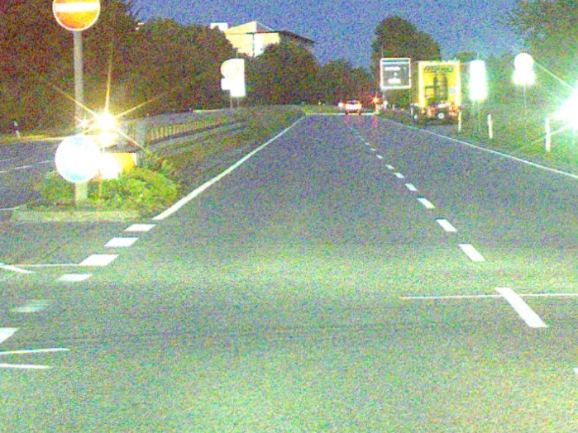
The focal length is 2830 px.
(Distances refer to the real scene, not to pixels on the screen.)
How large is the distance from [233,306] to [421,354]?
4.26 meters

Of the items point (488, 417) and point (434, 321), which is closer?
point (488, 417)

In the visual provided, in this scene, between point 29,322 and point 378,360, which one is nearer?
point 378,360

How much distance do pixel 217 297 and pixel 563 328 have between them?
153 inches

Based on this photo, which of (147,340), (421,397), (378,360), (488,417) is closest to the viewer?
(488,417)

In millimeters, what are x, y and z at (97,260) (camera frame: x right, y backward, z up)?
(-1810, -26795, -413)

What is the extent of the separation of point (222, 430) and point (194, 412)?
2.70 feet

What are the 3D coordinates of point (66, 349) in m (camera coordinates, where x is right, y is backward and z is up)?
(-1.37, -17.53, -0.81)

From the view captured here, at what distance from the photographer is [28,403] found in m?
14.5

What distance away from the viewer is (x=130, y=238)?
101 feet

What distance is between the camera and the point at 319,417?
539 inches

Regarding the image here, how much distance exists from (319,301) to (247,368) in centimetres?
510

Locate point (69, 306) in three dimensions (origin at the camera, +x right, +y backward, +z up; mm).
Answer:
(-1643, -21272, -664)

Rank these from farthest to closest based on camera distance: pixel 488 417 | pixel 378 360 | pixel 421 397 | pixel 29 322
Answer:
pixel 29 322 → pixel 378 360 → pixel 421 397 → pixel 488 417

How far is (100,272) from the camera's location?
2536cm

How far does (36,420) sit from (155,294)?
28.1ft

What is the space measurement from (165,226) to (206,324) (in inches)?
528

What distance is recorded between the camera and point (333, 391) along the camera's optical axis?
49.2 ft

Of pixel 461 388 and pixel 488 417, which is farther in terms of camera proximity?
pixel 461 388

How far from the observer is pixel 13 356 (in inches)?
668

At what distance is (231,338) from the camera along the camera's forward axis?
18.3 meters

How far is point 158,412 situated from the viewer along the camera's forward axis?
14.1 m

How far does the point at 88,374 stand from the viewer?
15.9 meters
